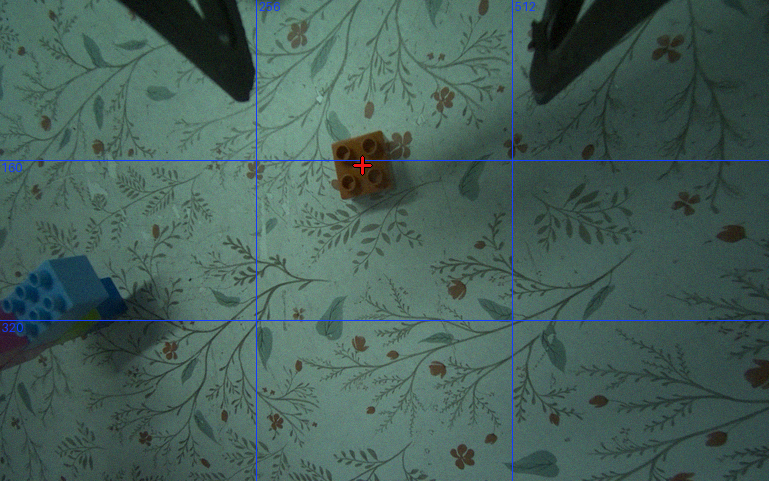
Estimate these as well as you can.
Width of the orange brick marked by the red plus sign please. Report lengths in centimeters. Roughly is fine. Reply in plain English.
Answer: roughly 3 centimeters
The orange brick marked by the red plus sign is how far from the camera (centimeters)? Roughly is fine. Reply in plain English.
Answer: About 16 centimeters.
